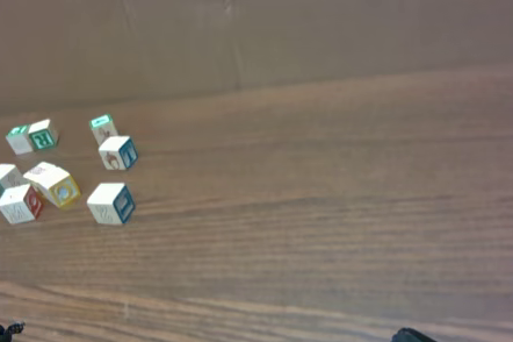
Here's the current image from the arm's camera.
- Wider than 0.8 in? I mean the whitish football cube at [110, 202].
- yes
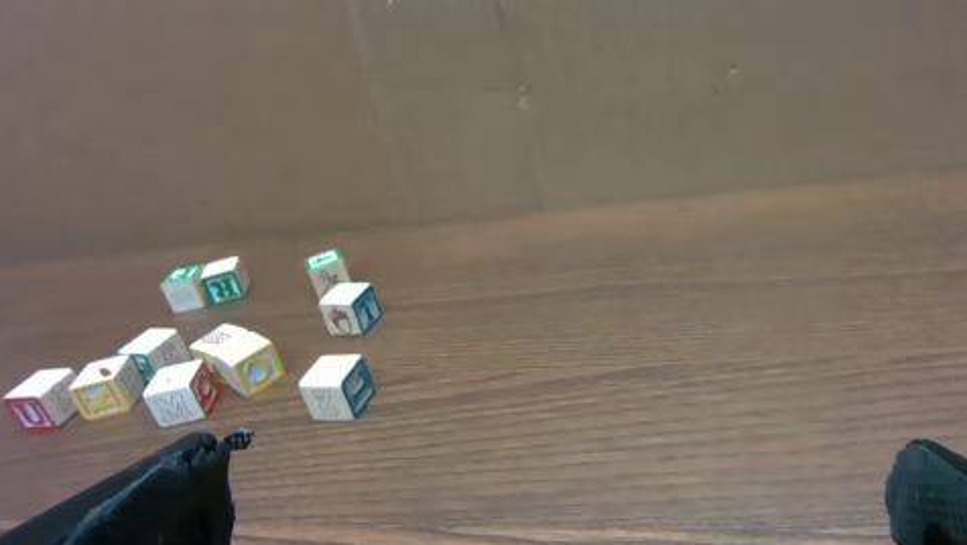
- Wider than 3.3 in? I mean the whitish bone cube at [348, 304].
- no
